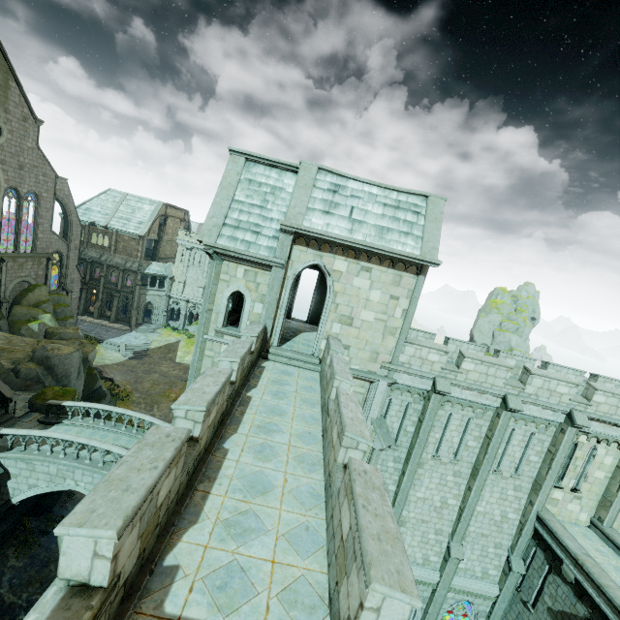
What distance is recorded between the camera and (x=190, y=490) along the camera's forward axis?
5973 mm

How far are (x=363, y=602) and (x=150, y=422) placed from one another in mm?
18962

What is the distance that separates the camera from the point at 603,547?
14688mm

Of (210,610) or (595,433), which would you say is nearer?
(210,610)

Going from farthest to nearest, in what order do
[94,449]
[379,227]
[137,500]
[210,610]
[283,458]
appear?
[94,449]
[379,227]
[283,458]
[210,610]
[137,500]

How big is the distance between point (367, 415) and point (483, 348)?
832 cm

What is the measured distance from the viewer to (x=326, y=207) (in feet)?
43.2

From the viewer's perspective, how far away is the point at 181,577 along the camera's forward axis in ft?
14.8

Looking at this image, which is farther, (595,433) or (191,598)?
(595,433)

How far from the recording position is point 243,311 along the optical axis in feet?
46.1

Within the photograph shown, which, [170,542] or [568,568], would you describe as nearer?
[170,542]

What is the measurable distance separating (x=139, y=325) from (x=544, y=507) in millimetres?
53382

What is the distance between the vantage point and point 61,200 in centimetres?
3756

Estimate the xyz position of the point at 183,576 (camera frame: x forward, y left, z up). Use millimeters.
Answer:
(4539, 1851, -3908)

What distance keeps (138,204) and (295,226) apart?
49.1 metres

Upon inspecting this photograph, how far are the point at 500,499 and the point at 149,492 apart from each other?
18.1m

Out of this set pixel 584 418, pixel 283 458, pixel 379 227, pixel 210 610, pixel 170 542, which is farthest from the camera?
pixel 584 418

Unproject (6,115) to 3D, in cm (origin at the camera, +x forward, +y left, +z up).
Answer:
(2933, 2873, 1838)

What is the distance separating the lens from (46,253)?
123 ft

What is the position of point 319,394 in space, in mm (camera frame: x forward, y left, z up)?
(11594, -344, -3170)

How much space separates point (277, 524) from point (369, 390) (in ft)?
30.9

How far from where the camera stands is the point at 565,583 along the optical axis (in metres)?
13.5

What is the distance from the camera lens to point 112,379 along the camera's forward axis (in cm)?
3484
